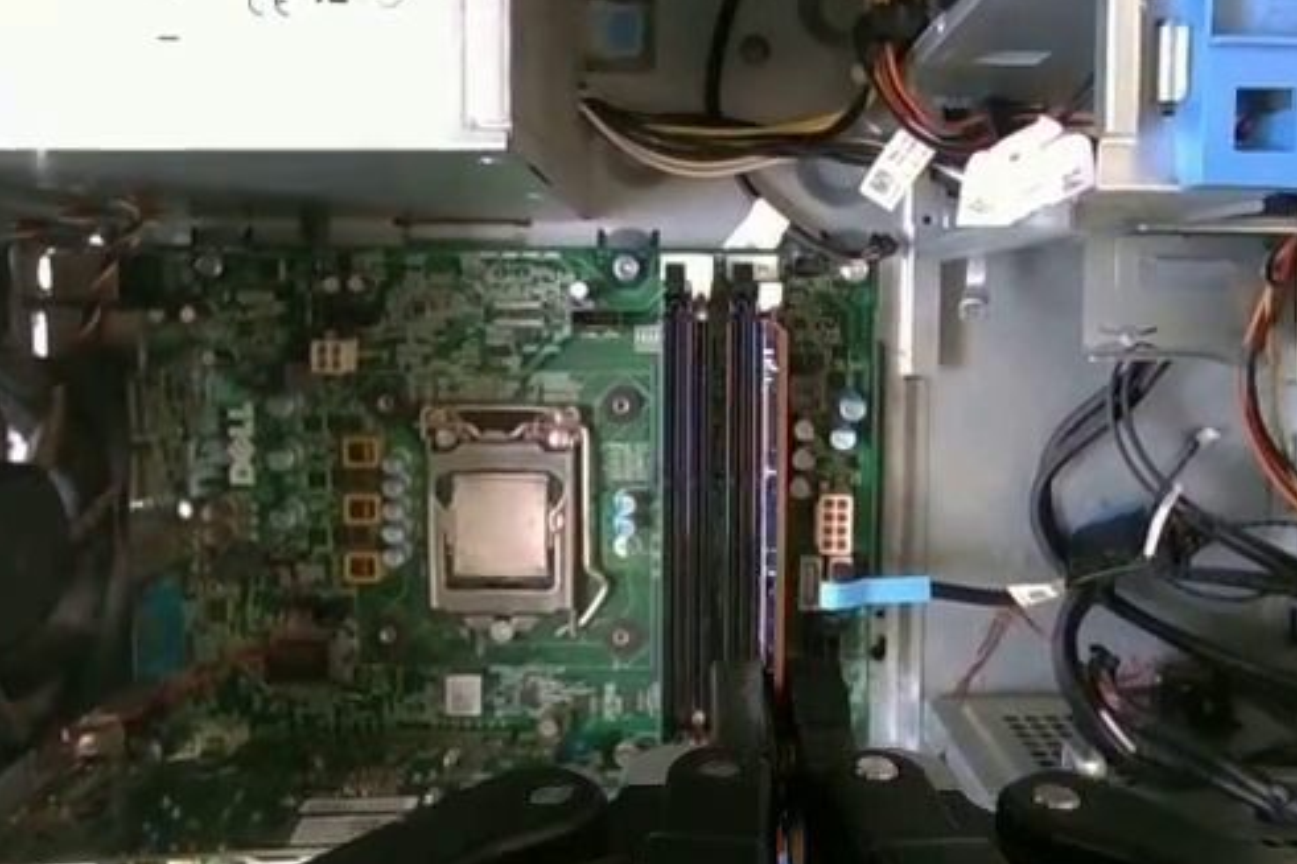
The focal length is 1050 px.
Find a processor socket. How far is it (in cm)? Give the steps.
Pixel: (508, 463)
Edge pixels: (503, 405), (503, 616)
Span in the image = 616 - 405 = 211 px
Physical span ≈ 6.7 cm
Distance = focal length × physical span / span in the image = 1050 × 6.7 / 211 = 33.3 cm
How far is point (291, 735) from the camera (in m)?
0.335
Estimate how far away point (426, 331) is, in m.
0.331
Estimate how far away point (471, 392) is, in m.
0.332
